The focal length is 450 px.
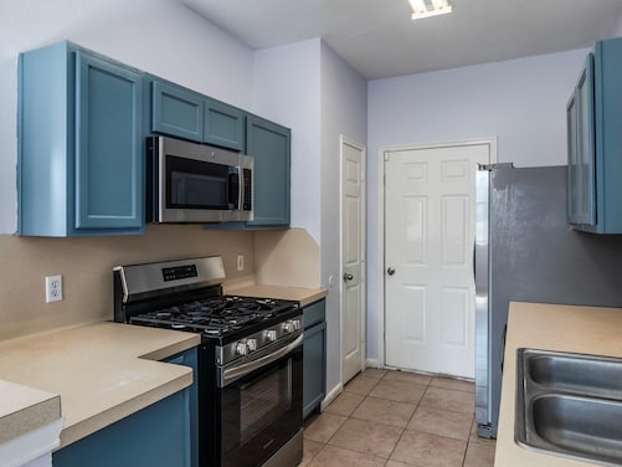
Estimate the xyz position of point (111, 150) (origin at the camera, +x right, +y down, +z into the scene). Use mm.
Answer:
(-862, -357, 1939)

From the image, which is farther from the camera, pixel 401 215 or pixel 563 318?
pixel 401 215

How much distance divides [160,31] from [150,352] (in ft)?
6.10

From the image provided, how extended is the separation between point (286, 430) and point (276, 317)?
61 centimetres

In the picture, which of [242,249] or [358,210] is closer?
[242,249]

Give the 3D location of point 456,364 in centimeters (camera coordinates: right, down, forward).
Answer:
(128, 115, 393)

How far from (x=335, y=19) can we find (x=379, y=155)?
1478mm

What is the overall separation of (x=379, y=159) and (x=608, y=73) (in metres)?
2.56

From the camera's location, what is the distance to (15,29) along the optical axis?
186cm

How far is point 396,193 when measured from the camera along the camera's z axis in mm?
4133

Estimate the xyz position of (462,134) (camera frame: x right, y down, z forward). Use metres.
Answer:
(1.32, -0.86, 3.85)

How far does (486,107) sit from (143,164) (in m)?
2.92

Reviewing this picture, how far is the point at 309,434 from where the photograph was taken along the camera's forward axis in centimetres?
294

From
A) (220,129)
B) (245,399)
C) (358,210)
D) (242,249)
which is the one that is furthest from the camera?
(358,210)

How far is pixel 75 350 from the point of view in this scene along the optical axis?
5.70 ft

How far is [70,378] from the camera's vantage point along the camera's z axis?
4.73 feet

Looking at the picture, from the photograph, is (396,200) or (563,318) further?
(396,200)

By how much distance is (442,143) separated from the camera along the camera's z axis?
3.93 meters

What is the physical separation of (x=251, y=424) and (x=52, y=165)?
56.0 inches

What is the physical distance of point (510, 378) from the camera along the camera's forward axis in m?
1.47

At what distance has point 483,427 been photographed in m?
2.90

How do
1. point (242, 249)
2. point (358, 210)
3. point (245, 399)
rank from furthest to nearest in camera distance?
1. point (358, 210)
2. point (242, 249)
3. point (245, 399)

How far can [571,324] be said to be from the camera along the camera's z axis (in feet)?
7.23
